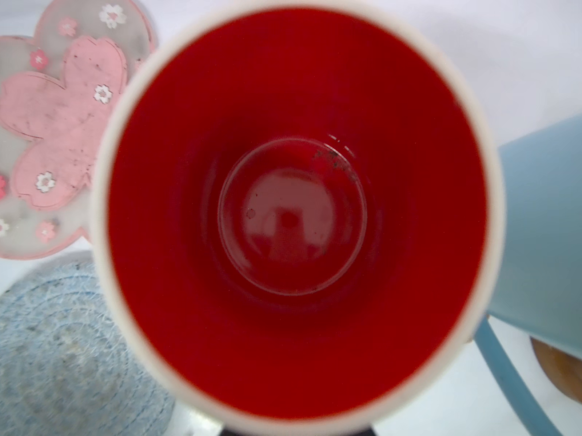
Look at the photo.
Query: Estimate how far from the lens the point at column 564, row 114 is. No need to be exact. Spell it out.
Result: one hundred seventy-eight millimetres
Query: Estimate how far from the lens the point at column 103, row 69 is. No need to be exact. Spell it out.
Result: one hundred forty-two millimetres
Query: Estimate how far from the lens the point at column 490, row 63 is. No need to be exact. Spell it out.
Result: one hundred seventy-three millimetres
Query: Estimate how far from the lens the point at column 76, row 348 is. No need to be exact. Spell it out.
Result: one hundred thirty-four millimetres
